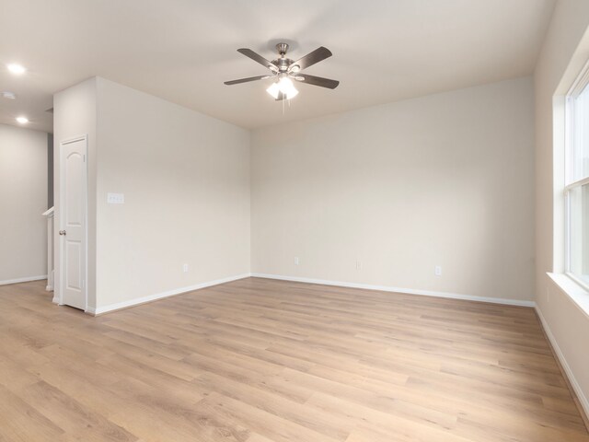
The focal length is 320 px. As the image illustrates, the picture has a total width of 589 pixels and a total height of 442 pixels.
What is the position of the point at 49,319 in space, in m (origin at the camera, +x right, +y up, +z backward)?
(-2.67, -1.08, -3.51)

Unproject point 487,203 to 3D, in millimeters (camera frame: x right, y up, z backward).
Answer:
(2414, 225, -4039)

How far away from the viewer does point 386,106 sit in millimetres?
4699

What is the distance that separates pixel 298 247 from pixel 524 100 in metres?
3.67

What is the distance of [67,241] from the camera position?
4055 mm

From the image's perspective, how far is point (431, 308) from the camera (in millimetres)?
3795

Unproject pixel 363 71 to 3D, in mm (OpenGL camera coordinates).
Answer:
(778, 1675, -3613)

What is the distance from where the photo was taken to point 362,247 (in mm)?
4926

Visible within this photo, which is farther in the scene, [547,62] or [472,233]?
[472,233]

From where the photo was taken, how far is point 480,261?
4.08 meters

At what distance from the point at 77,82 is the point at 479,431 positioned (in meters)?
4.96

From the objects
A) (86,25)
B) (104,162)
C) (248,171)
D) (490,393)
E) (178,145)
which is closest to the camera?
(490,393)

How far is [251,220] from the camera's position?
20.0 ft

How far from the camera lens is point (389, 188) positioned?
4707 millimetres

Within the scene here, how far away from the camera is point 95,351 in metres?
2.67

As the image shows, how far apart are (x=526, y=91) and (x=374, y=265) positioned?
2.88 m

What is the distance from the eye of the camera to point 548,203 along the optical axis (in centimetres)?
283

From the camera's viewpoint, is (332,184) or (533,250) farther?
(332,184)

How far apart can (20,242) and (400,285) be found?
248 inches

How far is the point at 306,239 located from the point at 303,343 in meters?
2.73

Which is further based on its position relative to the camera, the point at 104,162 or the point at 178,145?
the point at 178,145

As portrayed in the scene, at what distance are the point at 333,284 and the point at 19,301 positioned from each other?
436 centimetres

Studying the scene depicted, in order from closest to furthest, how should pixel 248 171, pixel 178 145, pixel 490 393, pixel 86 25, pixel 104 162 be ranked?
pixel 490 393
pixel 86 25
pixel 104 162
pixel 178 145
pixel 248 171
